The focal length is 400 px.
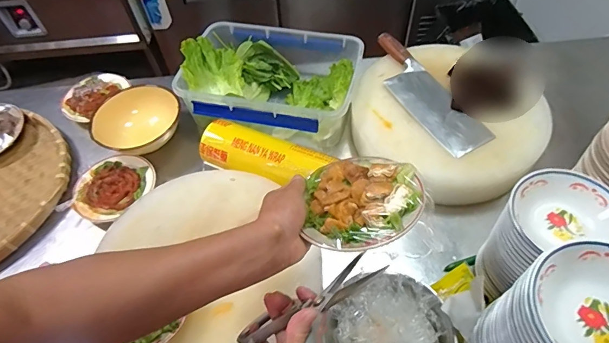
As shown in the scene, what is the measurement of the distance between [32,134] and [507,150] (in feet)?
2.956

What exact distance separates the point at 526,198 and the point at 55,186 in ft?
2.455

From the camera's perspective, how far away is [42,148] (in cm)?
79.0

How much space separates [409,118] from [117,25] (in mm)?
1139

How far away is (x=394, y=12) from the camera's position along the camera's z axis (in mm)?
1547

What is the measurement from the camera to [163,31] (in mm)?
1445

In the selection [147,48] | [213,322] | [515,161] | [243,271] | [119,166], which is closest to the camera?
[243,271]

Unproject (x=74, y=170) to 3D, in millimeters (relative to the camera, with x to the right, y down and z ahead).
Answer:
(-426, -1, 743)

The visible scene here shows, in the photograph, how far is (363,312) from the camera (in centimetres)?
55.3

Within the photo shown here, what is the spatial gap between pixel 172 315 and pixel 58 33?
1380 mm

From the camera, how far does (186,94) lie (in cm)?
75.0

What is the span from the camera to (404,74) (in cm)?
78.6

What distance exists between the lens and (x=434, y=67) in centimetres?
79.2

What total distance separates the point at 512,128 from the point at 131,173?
695mm

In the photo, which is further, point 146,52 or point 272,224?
point 146,52

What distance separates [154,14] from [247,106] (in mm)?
866

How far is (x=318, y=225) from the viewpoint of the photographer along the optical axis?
0.436 metres

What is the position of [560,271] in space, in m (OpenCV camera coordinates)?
(0.239, 0.093, 0.367)

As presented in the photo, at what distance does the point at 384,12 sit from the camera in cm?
156.0

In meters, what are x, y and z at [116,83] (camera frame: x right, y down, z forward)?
(-0.400, -0.187, 0.855)

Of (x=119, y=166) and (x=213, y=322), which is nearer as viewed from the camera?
(x=213, y=322)

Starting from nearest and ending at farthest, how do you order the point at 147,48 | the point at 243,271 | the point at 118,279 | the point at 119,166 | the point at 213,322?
the point at 118,279 < the point at 243,271 < the point at 213,322 < the point at 119,166 < the point at 147,48

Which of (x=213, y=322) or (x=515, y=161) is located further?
(x=515, y=161)
